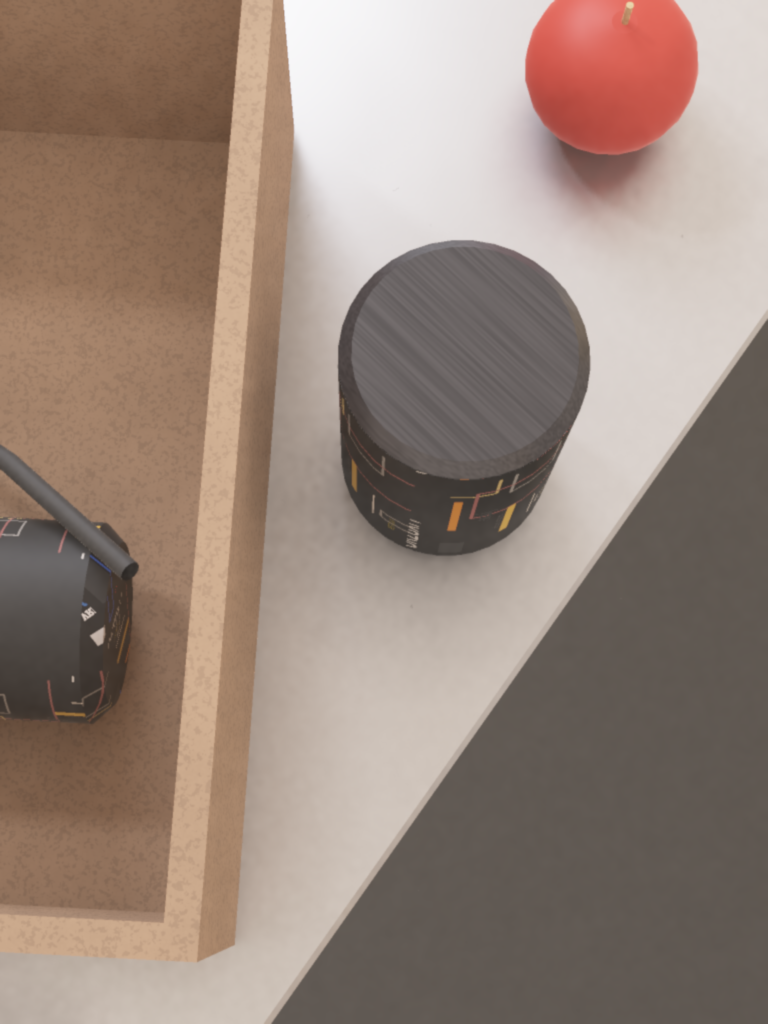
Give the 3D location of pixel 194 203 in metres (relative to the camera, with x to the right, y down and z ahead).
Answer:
(-0.071, -0.115, 0.557)

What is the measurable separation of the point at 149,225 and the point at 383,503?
0.15 metres

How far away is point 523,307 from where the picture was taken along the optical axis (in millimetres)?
435

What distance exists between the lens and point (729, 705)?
1.36 m

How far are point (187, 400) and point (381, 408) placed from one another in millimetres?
133

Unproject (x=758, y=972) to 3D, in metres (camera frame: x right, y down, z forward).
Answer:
(0.328, 0.403, 1.304)

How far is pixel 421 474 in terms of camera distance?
0.43 meters

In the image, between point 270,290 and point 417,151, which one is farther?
point 417,151

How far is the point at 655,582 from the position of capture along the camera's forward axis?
1.39 m

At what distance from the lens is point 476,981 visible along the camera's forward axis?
1.30 metres

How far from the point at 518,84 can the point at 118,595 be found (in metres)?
0.25

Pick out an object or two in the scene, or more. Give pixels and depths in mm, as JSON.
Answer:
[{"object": "can", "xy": [457, 393], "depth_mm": 428}]

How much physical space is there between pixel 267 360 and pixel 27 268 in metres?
0.11

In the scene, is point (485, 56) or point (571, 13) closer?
point (571, 13)

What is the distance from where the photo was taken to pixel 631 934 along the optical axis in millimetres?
1310

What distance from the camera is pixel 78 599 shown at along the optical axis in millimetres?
453

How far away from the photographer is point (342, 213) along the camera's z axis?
56.0 cm
